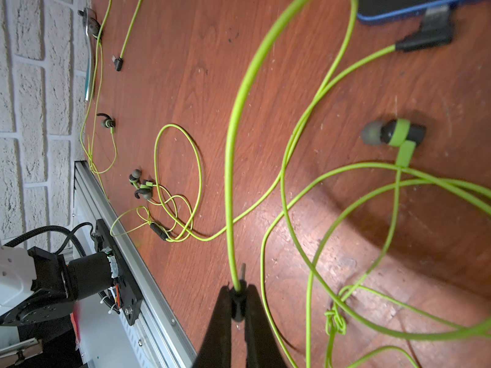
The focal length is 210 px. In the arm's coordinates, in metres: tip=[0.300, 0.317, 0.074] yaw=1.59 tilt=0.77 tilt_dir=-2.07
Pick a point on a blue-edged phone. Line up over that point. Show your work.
Blue-edged phone: pixel (377, 12)
Spot straight below the gripper: (298, 252)
Gap right in the image ~ 0.037 m
Gap up in the image ~ 0.125 m
Image right, in the arm's axes = (cos(yaw), sin(yaw)) = (cos(1.59), sin(1.59)) = (-0.019, 1.000)
Image up, in the arm's axes = (-sin(yaw), cos(yaw)) = (-1.000, -0.019)
Move = gap right * image right + gap up * image up = 0.037 * (-0.019, 1.000) + 0.125 * (-1.000, -0.019) = (-0.126, 0.035) m
New position = tip + move = (0.300, 0.317) + (-0.126, 0.035) = (0.174, 0.352) m
Distance to move = sqrt((-0.126)**2 + 0.035**2) = 0.131 m
Lined up before moving (within 0.02 m)? 0.131 >= 0.02, so no
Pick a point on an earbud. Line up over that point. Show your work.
Earbud: pixel (392, 133)
Spot straight below the gripper: (298, 252)
Gap right in the image ~ 0.047 m
Gap up in the image ~ 0.071 m
Image right, in the arm's axes = (cos(yaw), sin(yaw)) = (cos(1.59), sin(1.59)) = (-0.019, 1.000)
Image up, in the arm's axes = (-sin(yaw), cos(yaw)) = (-1.000, -0.019)
Move = gap right * image right + gap up * image up = 0.047 * (-0.019, 1.000) + 0.071 * (-1.000, -0.019) = (-0.072, 0.046) m
New position = tip + move = (0.300, 0.317) + (-0.072, 0.046) = (0.228, 0.363) m
Distance to move = sqrt((-0.072)**2 + 0.046**2) = 0.085 m
Lined up before moving (within 0.02 m)? 0.085 >= 0.02, so no
